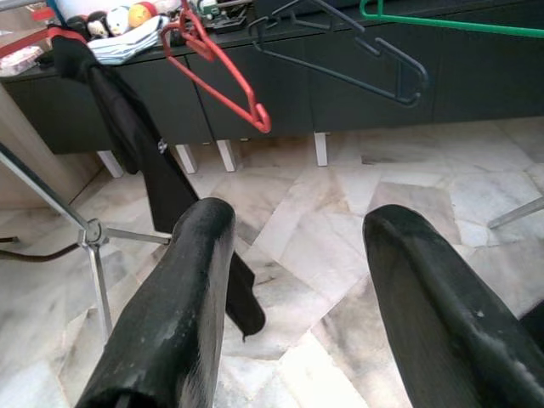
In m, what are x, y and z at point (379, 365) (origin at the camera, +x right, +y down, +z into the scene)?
(0.245, 0.378, 0.802)

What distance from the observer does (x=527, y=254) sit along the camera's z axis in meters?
0.937

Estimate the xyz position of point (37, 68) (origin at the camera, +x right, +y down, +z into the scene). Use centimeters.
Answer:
(-88.5, -50.6, 127.5)

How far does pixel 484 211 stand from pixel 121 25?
1.495 m

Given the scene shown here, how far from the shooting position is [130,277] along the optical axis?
45.72 inches

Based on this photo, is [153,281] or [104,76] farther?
[104,76]

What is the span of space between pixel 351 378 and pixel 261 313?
0.839 ft

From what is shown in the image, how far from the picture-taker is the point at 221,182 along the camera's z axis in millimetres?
1461

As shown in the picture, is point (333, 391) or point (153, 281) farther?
point (333, 391)

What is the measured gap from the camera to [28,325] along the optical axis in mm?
1092

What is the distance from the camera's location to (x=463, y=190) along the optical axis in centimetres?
115.5

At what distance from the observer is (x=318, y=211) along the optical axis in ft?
3.998

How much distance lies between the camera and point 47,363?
977 mm

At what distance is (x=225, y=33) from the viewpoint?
3.634 feet

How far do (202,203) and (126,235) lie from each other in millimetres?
1035

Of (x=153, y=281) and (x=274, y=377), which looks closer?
(x=153, y=281)

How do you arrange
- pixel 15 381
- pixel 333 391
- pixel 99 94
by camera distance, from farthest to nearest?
1. pixel 15 381
2. pixel 333 391
3. pixel 99 94

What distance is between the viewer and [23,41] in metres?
0.826

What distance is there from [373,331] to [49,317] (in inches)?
39.50

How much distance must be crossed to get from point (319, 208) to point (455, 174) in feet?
1.637

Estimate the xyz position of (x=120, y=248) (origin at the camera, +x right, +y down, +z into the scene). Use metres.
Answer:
(-0.578, 0.167, 1.281)

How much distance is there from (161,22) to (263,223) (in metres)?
0.842

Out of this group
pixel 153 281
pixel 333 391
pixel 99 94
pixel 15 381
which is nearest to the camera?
pixel 153 281
